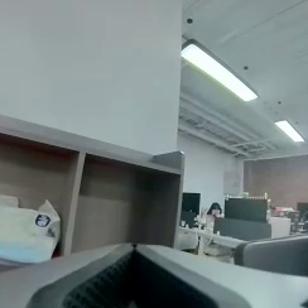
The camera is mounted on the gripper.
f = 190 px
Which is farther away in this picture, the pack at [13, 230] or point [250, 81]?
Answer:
point [250, 81]
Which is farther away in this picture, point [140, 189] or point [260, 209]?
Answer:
point [260, 209]
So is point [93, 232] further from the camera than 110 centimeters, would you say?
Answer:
No.
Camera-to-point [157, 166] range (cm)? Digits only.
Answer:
43.1
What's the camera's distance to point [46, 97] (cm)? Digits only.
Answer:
42.7
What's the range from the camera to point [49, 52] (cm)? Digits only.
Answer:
44.2
